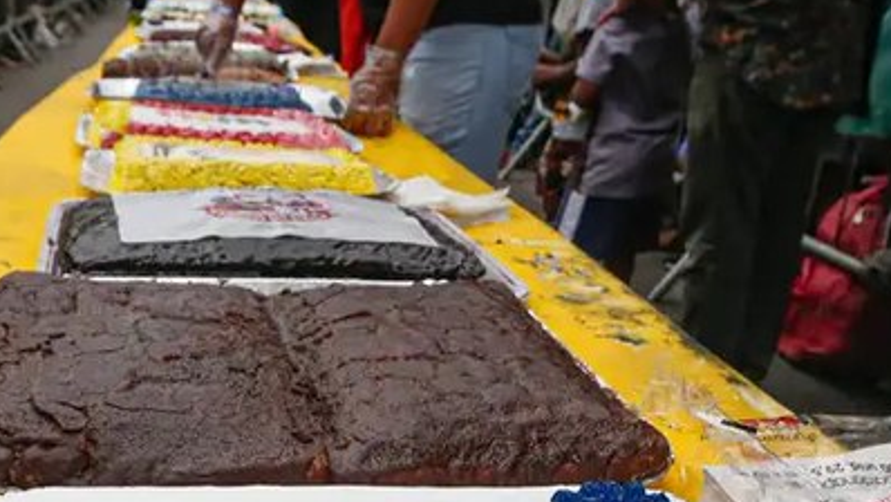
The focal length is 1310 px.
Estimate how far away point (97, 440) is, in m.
0.868
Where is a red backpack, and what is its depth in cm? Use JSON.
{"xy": [849, 305], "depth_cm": 258.9}
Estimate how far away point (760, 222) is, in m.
1.822
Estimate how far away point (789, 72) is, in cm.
165.5
